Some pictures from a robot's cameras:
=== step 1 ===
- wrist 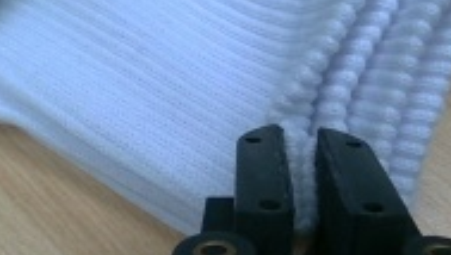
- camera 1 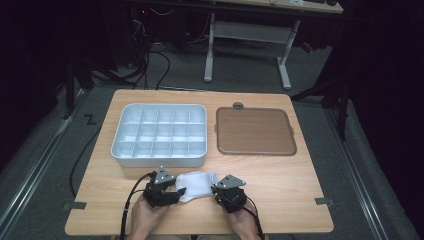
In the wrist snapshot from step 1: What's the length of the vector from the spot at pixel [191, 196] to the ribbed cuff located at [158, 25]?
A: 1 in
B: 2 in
B
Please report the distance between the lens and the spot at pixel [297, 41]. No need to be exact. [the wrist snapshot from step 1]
5 in.
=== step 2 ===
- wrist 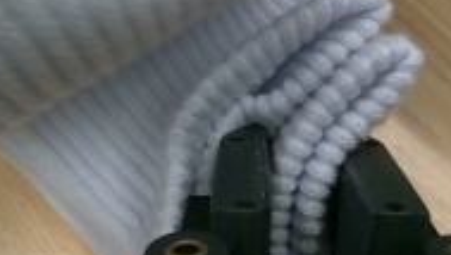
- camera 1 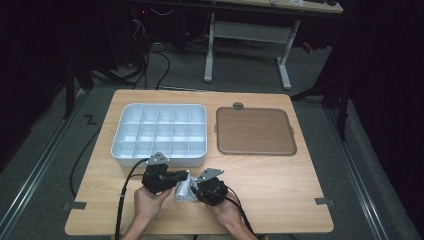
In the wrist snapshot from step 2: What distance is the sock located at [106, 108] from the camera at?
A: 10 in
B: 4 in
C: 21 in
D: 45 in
B
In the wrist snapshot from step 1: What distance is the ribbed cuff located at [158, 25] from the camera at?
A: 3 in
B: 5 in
B
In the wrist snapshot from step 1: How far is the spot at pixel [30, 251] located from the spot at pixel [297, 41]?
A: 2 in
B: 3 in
B
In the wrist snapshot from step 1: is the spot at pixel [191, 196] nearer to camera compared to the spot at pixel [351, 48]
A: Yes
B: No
A
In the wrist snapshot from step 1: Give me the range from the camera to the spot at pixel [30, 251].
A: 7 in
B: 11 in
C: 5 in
C
